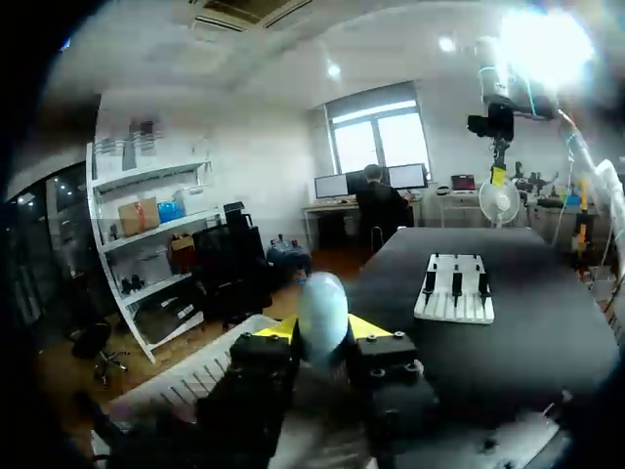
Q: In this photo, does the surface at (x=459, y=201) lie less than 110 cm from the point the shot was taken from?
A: nope
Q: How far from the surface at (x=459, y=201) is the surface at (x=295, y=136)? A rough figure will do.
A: 2.62 m
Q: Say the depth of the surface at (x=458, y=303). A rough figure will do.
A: 0.31 m
